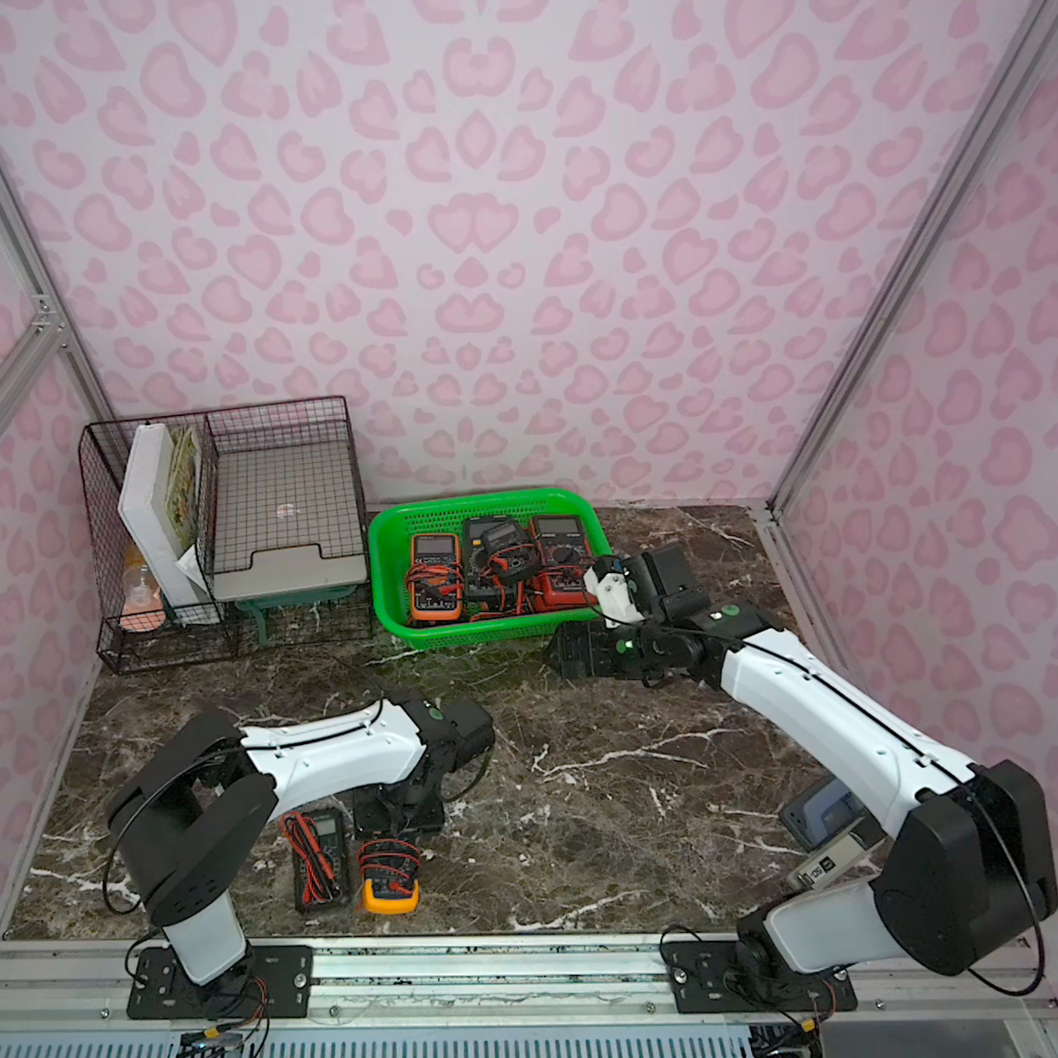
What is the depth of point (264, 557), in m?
0.90
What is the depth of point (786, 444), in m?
1.17
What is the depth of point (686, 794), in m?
0.89
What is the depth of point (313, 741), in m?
0.53
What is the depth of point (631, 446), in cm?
117.5
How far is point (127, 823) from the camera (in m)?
0.47
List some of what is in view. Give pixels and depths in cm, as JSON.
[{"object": "green zippered pouch", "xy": [288, 520], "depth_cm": 93.4}, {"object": "black wire basket", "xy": [183, 513], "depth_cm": 97.6}]
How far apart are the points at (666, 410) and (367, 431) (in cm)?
51.2
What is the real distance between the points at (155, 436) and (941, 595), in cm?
112.4
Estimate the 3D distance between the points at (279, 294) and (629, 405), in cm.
58.7
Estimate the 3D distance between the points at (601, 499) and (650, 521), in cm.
10.0
